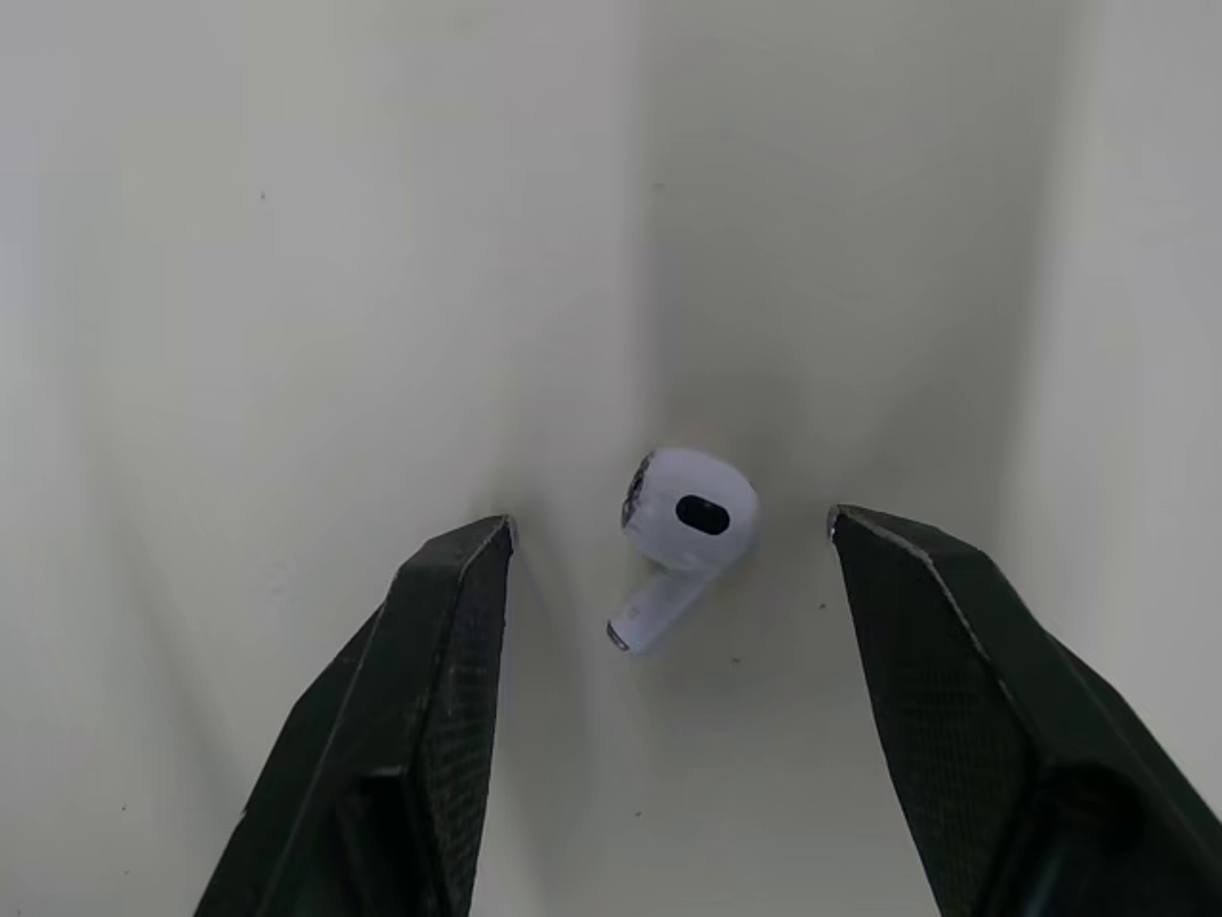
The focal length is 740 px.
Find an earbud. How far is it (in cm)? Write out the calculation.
Position in the image: (690, 514)
Opposite edges: (676, 621), (697, 452)
Size in pixels = sqrt((697 - 676)^2 + (621 - 452)^2) = 170 px
Real size ≈ 2.4 cm
Distance from the camera = focal length * real size / size in pixels = 740 * 2.4 / 170 = 10.4 cm
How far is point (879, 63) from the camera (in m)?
0.085
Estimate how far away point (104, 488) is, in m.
0.104
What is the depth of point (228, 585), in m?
0.109
